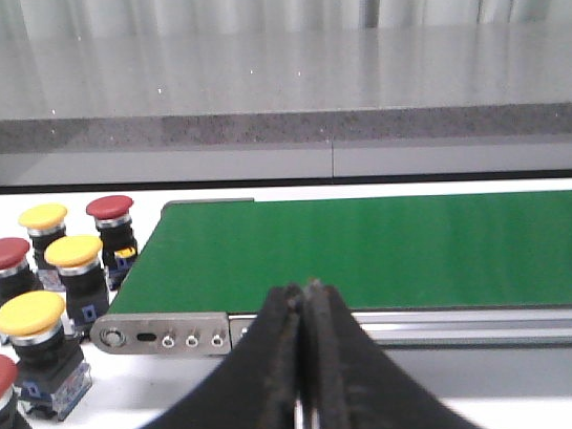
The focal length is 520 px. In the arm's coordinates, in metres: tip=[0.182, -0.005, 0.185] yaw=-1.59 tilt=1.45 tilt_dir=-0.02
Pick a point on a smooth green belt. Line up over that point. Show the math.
Smooth green belt: at (405, 247)
Going straight down, the gripper lands: below the image
Offset right in the image ≈ 0.077 m
Offset up in the image ≈ 0.225 m
Image right, in the arm's axes = (cos(yaw), sin(yaw)) = (cos(-1.59), sin(-1.59)) = (-0.019, -1.000)
Image up, in the arm's axes = (-sin(yaw), cos(yaw)) = (1.000, -0.019)
Move = offset right × image right + offset up × image up = 0.077 × (-0.019, -1.000) + 0.225 × (1.000, -0.019) = (0.224, -0.081) m
New position = tip + move = (0.182, -0.005) + (0.224, -0.081) = (0.406, -0.086) m
Distance to move = √(0.224² + (-0.081)²) = 0.238 m
Lined up before the move (within 0.02 m)? 0.238 ≥ 0.02, so no
